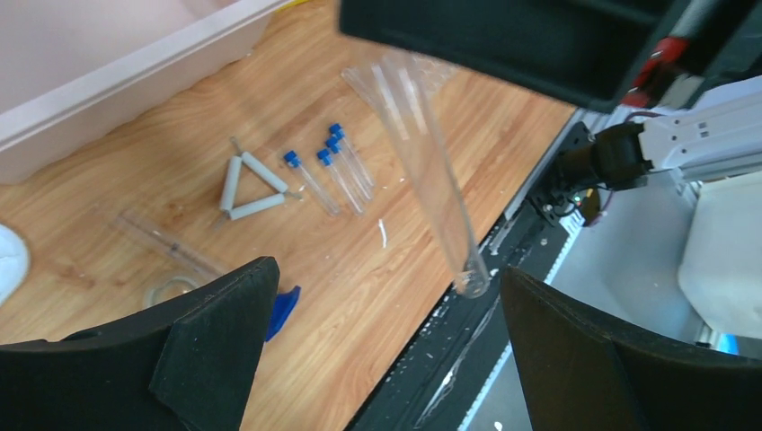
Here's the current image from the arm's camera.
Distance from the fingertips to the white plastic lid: 31.9 centimeters.
